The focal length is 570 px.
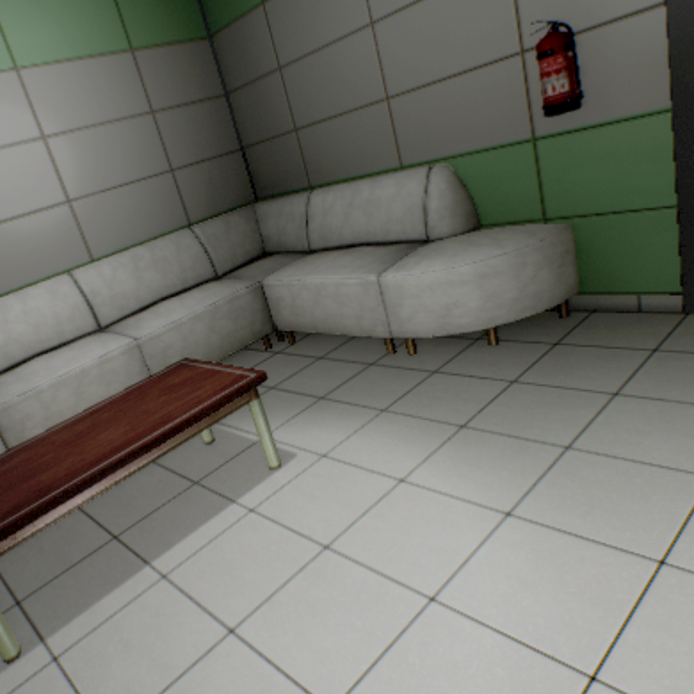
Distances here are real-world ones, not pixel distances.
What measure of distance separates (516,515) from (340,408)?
1373 mm

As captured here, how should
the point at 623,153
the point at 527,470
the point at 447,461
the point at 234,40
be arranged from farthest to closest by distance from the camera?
the point at 234,40, the point at 623,153, the point at 447,461, the point at 527,470

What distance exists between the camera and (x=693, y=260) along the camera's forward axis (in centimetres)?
346

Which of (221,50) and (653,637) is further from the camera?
(221,50)

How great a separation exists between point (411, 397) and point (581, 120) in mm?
1854

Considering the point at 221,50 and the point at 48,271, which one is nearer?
the point at 48,271

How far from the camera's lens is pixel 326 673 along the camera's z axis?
5.76 feet

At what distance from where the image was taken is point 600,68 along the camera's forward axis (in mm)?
3354

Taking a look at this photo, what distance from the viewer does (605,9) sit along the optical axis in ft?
10.6

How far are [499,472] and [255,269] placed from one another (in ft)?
9.81

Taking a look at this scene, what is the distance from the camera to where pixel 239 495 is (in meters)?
2.78

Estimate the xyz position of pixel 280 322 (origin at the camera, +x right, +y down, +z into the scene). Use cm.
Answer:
(-57, -19, 464)

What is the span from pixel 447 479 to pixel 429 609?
0.72 meters

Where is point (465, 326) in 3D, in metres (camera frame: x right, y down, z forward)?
(0.70, -0.12, 3.68)

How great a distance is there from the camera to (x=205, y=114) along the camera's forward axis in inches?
201

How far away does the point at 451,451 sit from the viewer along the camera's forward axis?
276 cm

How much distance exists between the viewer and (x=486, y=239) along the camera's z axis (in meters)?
3.71

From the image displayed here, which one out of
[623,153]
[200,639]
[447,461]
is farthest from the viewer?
[623,153]

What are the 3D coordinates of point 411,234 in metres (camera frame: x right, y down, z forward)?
(0.43, -0.80, 4.20)

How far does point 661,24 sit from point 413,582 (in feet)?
9.66

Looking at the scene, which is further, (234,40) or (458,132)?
(234,40)

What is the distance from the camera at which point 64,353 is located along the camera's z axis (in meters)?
3.74

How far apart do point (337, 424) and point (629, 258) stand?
1999mm
